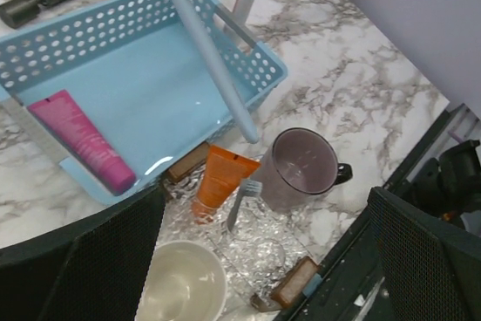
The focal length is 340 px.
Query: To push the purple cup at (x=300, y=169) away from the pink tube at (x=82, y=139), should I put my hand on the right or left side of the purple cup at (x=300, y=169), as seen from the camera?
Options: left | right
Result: left
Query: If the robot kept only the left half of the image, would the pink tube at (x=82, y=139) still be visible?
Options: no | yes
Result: yes
